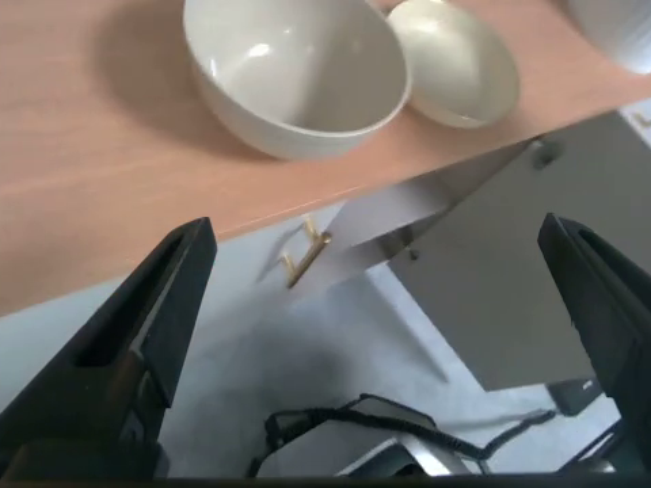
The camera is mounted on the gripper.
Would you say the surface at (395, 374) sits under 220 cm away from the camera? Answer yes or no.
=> Yes
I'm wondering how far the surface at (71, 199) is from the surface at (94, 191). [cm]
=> 1.1 cm
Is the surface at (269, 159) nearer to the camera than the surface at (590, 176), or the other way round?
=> The surface at (269, 159)
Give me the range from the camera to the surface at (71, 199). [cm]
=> 22.6 cm
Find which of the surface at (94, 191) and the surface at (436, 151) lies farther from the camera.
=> The surface at (436, 151)
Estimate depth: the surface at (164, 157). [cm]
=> 25.3 cm
